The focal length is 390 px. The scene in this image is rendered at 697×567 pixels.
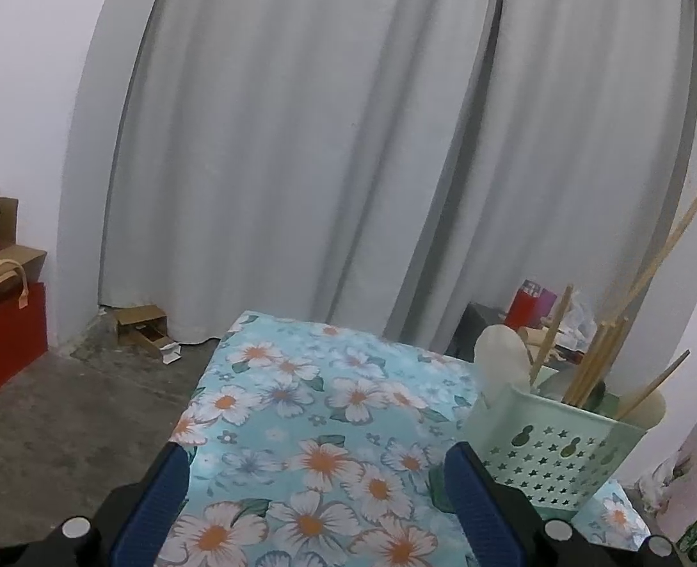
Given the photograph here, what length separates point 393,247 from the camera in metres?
1.170

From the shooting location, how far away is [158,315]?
1272 millimetres

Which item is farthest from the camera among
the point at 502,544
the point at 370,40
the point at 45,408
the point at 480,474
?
the point at 370,40

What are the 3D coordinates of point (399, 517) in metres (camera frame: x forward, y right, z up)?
(0.276, 0.045, -0.186)

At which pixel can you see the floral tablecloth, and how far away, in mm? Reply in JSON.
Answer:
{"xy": [312, 527], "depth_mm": 241}

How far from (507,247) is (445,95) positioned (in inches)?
21.47

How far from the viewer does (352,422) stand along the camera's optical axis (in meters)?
0.382

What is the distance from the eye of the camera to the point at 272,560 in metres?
0.210

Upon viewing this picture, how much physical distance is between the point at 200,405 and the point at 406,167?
92.8cm

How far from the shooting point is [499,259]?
1.287 metres

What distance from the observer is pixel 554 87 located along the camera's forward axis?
1097mm

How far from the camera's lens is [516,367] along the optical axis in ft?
0.930

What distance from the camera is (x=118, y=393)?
96.7 cm

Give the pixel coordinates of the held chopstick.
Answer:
(688, 219)

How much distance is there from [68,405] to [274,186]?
2.894ft

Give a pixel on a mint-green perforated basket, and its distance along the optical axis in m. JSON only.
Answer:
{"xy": [549, 450], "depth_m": 0.295}

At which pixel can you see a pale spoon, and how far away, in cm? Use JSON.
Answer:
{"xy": [504, 354], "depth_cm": 29.2}

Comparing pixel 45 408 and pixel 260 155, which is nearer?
pixel 45 408

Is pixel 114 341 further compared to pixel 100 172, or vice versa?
pixel 114 341

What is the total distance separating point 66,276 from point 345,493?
116.5 cm

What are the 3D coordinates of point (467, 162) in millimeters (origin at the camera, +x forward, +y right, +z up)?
(1128, 362, 376)
